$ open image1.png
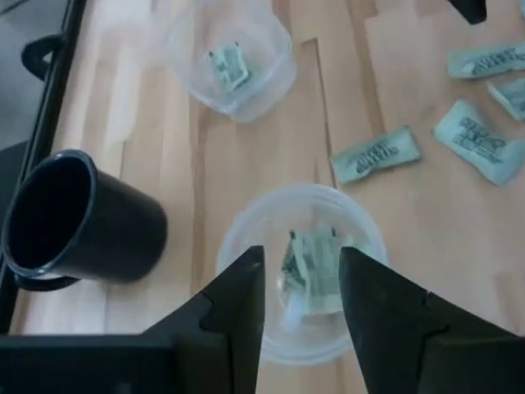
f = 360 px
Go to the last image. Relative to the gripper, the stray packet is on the right.
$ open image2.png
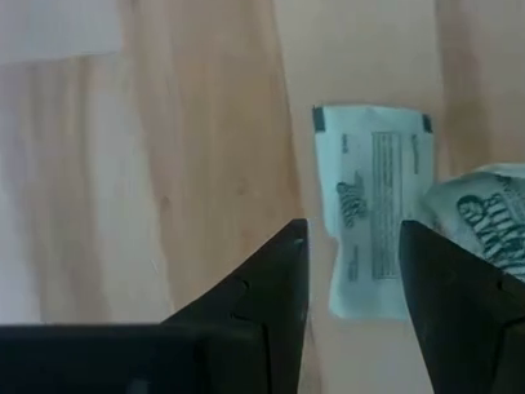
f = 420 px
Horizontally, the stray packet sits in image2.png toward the right.
